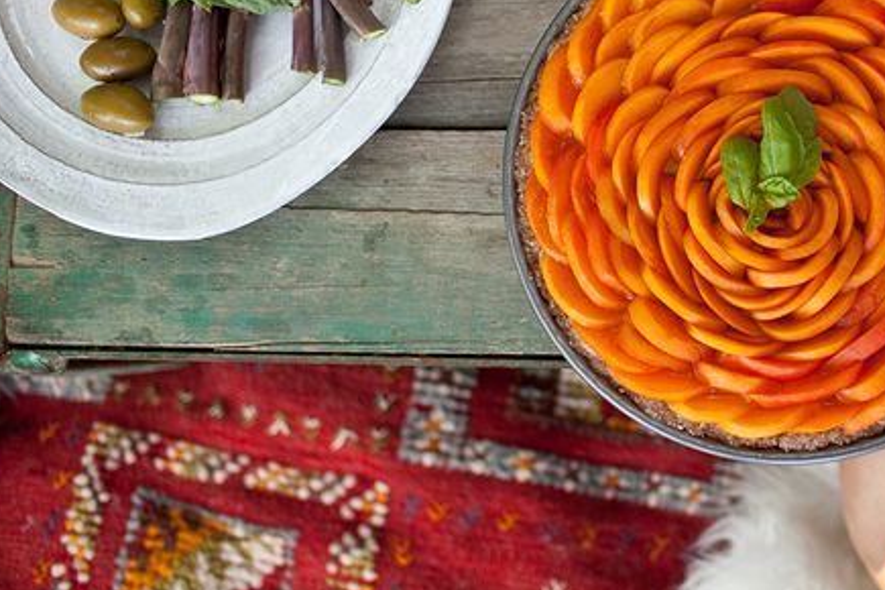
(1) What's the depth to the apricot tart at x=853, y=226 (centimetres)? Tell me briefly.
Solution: Measured from the camera, the apricot tart at x=853, y=226 is 74.7 centimetres away.
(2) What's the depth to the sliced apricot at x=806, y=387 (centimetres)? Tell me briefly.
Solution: Measured from the camera, the sliced apricot at x=806, y=387 is 74.3 centimetres away.
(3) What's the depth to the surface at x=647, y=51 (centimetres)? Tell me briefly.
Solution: Measured from the camera, the surface at x=647, y=51 is 76.3 centimetres away.
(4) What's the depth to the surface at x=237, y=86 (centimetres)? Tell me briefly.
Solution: Measured from the camera, the surface at x=237, y=86 is 81.1 centimetres away.
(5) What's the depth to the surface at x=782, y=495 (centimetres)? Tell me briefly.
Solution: Measured from the camera, the surface at x=782, y=495 is 107.8 centimetres away.
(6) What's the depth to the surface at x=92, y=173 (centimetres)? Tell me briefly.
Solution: Measured from the camera, the surface at x=92, y=173 is 80.8 centimetres away.
